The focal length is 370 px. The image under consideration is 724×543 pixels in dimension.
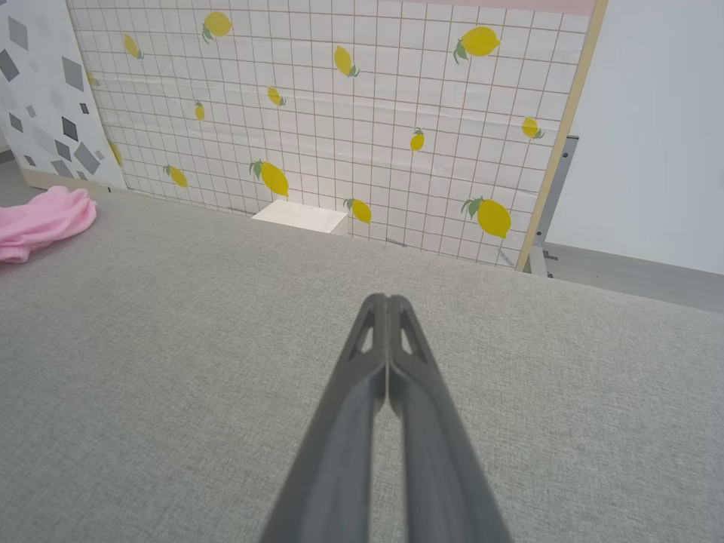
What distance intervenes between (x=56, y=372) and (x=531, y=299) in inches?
15.62

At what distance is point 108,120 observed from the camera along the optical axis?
3.576ft

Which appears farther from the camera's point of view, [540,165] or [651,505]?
[540,165]

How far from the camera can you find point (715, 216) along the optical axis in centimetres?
82.9

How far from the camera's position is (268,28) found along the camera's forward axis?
0.800 metres

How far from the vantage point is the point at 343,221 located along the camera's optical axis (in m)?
0.972

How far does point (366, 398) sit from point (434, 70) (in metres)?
0.802

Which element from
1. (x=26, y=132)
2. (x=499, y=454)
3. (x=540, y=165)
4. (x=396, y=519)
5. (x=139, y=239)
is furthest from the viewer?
(x=26, y=132)

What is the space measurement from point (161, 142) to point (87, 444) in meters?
1.047

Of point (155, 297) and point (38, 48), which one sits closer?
point (155, 297)

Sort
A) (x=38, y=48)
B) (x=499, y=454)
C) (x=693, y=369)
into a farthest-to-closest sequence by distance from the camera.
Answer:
1. (x=38, y=48)
2. (x=693, y=369)
3. (x=499, y=454)

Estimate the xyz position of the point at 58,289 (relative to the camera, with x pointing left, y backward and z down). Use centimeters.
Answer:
(28.2, -34.9, 1.7)

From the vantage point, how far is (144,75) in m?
0.967

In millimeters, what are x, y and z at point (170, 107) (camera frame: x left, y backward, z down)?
(506, -993, -436)

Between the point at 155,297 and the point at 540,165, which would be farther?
the point at 540,165

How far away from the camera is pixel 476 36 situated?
0.682m

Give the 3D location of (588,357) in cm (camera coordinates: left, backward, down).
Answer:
(-18.2, -29.2, 6.9)

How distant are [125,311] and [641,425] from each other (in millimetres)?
403

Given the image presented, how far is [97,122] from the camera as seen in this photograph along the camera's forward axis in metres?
1.102

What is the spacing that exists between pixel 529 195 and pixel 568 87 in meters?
0.218

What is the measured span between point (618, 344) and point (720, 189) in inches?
32.06

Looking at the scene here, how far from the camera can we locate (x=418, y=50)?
727 millimetres

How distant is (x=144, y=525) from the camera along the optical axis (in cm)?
19.4
